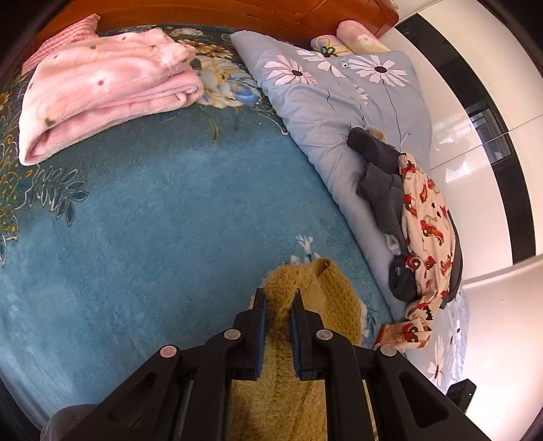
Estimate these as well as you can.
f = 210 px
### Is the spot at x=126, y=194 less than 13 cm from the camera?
No.

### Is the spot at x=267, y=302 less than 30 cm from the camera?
Yes.

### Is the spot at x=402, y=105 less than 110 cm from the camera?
Yes.

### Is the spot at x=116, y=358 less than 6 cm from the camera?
No.

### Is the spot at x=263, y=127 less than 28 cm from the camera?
No.

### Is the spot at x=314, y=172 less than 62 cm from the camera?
Yes.

